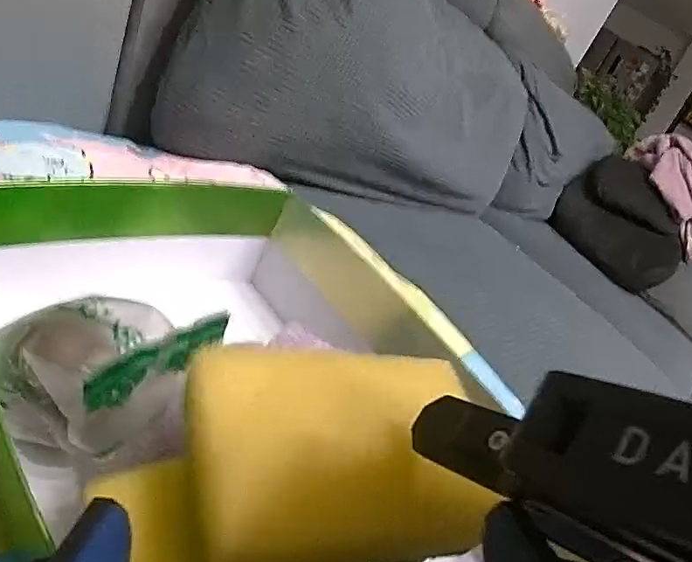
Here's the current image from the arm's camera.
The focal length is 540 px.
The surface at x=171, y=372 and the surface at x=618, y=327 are eighty-eight centimetres apart.
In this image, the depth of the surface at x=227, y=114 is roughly fifty-one centimetres.
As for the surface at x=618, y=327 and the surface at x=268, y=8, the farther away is the surface at x=618, y=327.
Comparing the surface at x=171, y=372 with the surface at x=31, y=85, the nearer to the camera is the surface at x=171, y=372.
